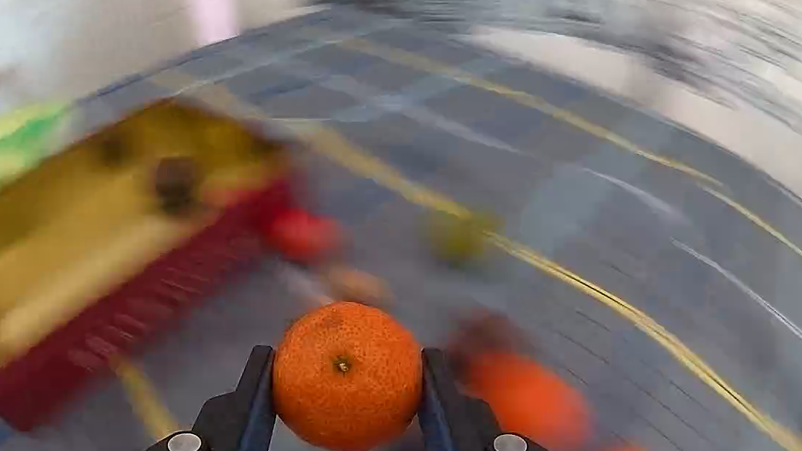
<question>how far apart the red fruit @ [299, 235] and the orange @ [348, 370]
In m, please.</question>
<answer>0.169</answer>
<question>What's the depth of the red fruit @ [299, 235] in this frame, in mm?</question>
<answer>264</answer>
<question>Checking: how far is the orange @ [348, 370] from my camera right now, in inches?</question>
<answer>3.9</answer>
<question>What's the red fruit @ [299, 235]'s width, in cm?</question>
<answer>3.1</answer>
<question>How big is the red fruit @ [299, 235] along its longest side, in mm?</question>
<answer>43</answer>
